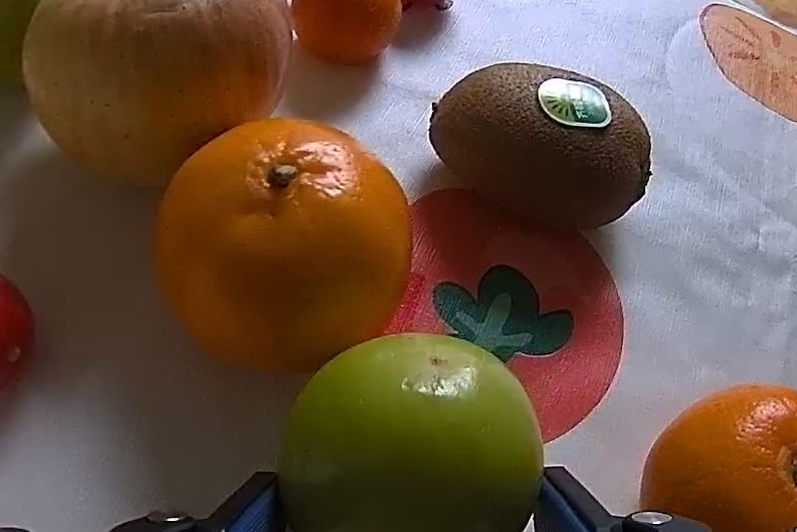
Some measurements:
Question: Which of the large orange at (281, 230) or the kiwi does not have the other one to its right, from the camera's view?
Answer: the kiwi

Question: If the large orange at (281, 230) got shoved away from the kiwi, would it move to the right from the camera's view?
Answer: no

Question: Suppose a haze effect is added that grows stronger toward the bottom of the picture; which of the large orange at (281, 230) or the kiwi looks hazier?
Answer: the large orange

